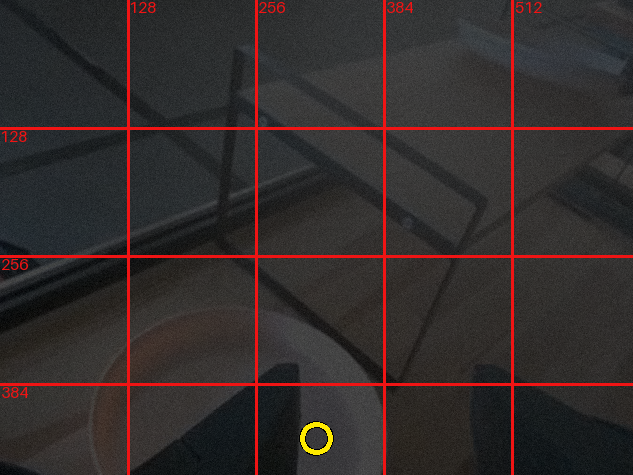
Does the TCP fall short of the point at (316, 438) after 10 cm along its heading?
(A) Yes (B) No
(A)

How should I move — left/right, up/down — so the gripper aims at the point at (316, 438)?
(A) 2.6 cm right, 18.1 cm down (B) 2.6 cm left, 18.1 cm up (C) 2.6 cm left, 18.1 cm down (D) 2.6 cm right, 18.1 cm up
(C)

